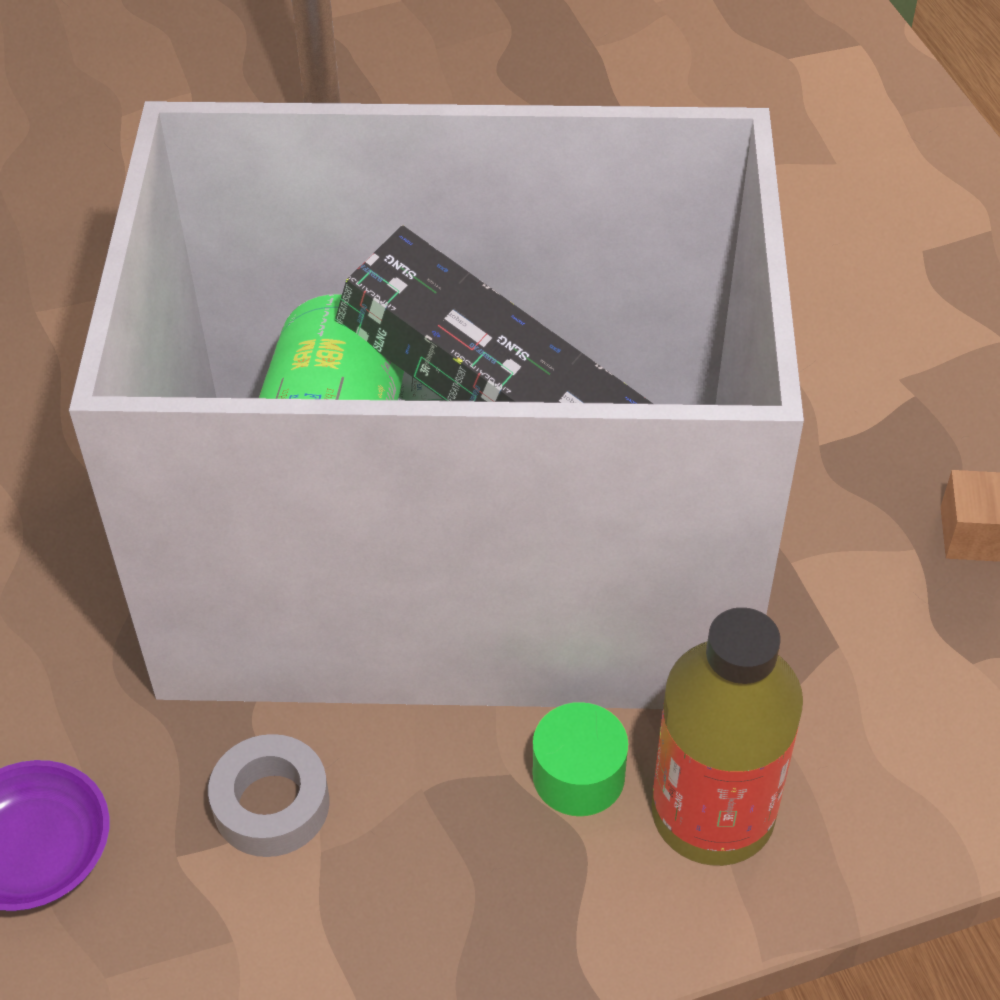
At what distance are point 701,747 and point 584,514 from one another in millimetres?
112

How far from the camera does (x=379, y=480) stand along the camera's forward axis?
74.0 centimetres

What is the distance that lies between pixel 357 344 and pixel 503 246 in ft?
0.335

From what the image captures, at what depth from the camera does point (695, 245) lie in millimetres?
888

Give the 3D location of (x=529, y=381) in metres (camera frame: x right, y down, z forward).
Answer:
(0.014, -0.056, 0.821)

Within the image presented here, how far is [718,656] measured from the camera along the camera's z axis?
71.9cm

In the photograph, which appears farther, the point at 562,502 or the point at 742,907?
the point at 742,907

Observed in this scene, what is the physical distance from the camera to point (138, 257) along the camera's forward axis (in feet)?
2.602

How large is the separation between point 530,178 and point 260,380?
0.698 ft

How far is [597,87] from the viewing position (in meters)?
1.190

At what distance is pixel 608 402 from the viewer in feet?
2.710

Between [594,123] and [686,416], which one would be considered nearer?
[686,416]

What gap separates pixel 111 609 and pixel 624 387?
300mm

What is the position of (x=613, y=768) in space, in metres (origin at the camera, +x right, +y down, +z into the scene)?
(0.054, 0.127, 0.819)

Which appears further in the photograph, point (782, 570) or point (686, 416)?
point (782, 570)

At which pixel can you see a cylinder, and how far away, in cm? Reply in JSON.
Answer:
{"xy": [579, 759], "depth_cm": 82.2}

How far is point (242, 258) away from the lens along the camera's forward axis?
904mm

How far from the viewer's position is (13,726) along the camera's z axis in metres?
0.872
